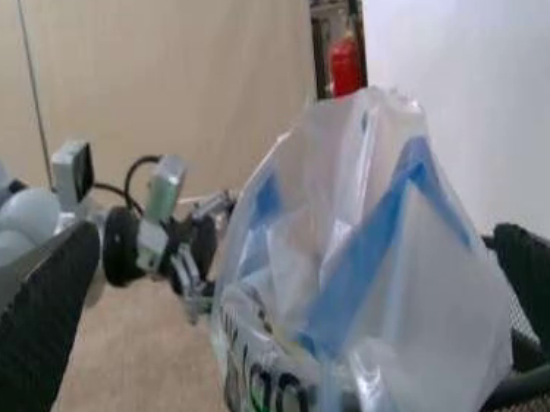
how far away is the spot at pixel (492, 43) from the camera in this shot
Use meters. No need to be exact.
0.71 m.
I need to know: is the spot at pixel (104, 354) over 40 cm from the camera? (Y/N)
Y
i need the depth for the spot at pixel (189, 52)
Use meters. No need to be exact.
The spot at pixel (189, 52) sits about 2.21 m away.
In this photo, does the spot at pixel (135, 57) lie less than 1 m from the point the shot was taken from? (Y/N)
N
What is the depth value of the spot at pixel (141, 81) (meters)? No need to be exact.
2.20 m.
